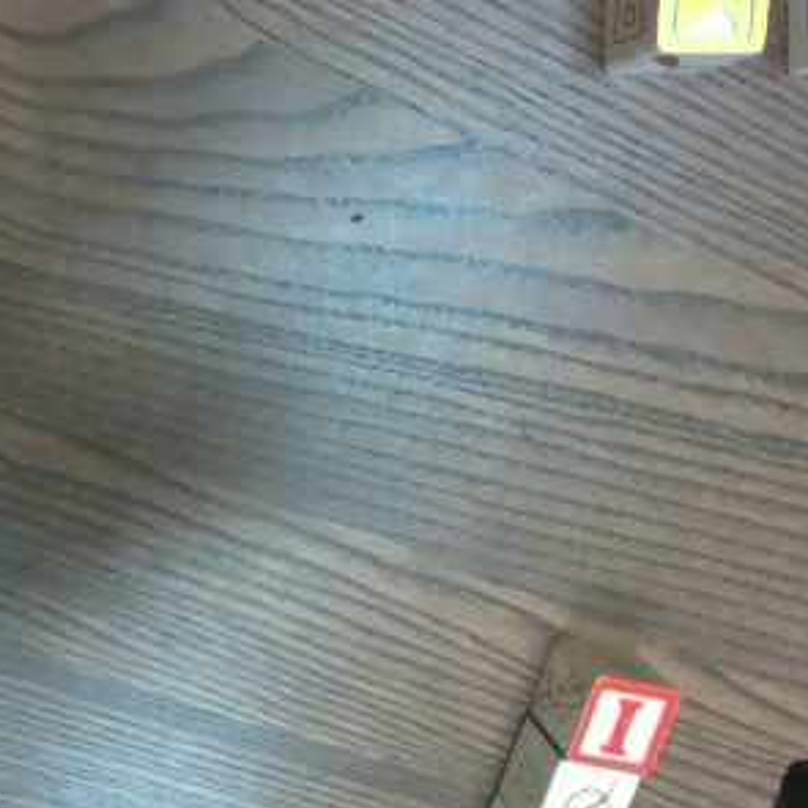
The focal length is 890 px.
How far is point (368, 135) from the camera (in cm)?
24.9
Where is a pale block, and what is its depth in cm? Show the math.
Location: (653, 50)
Edge pixels: (606, 36), (765, 36)
Apparent size = 765 - 606 = 159 px
Real size ~ 3.9 cm
Depth = focal length * real size / apparent size = 890 * 3.9 / 159 = 21.8 cm
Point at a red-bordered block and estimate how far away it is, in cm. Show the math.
Location: (628, 716)
Edge pixels: (612, 767), (639, 683)
Apparent size = sqrt((639 - 612)**2 + (767 - 683)**2) = 88 px
Real size ~ 2.9 cm
Depth = focal length * real size / apparent size = 890 * 2.9 / 88 = 29.3 cm
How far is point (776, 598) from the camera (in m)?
0.306
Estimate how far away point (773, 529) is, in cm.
29.9
